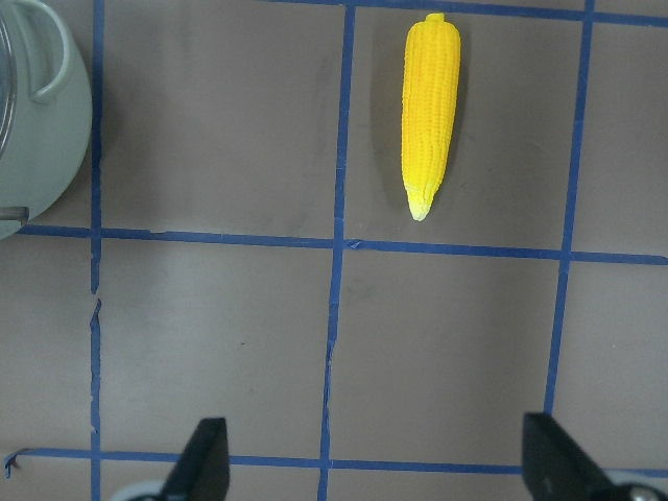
<question>To point the jaws dead-on at the pot at pixel x=45, y=88, how much should they move horizontally and vertically in the gripper's own frame? I need it in m. Leave out the unit. Count right and down as positive.</question>
<answer>[-0.227, -0.157]</answer>
<question>What is the depth gap between the gripper fingertips and the corn at pixel x=432, y=42, along the approach direction only? I need it in m. Leave out the unit.</question>
<answer>0.299</answer>
<question>What left-right shift would put the TCP in line with the corn at pixel x=432, y=42? I need it in m. Leave out the unit. Positive means right.</question>
<answer>+0.072</answer>
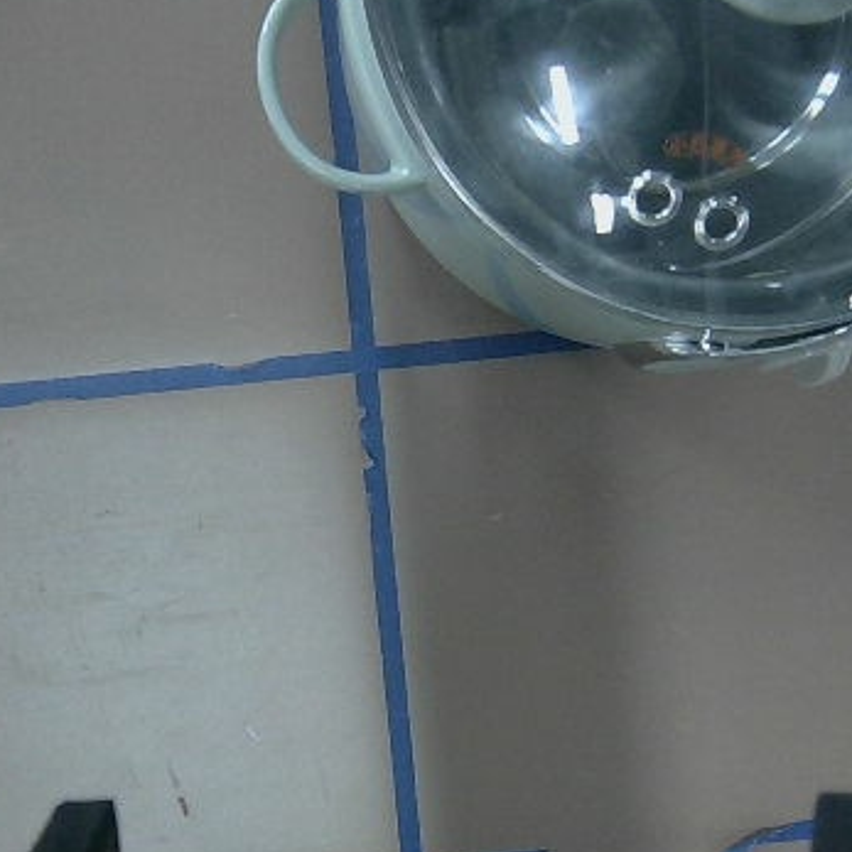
<question>To point the jaws dead-on at the pot at pixel x=718, y=165, how much should they move horizontally and vertically in the gripper's own frame? I need it in m. Leave out the unit. Use signs: + is right and down.</question>
<answer>[+0.109, -0.123]</answer>
<question>What is the depth gap between the gripper fingertips and the pot at pixel x=718, y=165, along the approach direction only? I need it in m. Leave out the unit.</question>
<answer>0.310</answer>
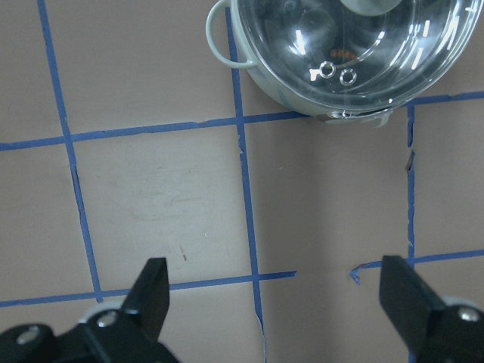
<question>To point the jaws dead-on at the pot at pixel x=342, y=60, how much should they move horizontally and vertically in the gripper's own frame? I need it in m. Leave out the unit. Use signs: + is right and down.</question>
<answer>[+0.098, -0.125]</answer>
<question>What is the depth gap between the gripper fingertips and the pot at pixel x=342, y=60, along the approach direction only? I need it in m. Leave out the unit.</question>
<answer>0.313</answer>
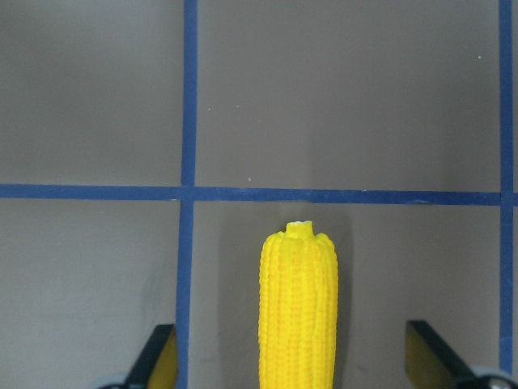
<question>To point the jaws dead-on at the corn at pixel x=299, y=265, how much should they move horizontally and vertically in the gripper's own frame? I need it in m. Leave out the unit. Count right and down as positive.</question>
<answer>[+0.011, -0.008]</answer>
<question>What is the depth gap between the gripper fingertips and the corn at pixel x=299, y=265, along the approach direction only? I need it in m. Leave out the unit.</question>
<answer>0.071</answer>
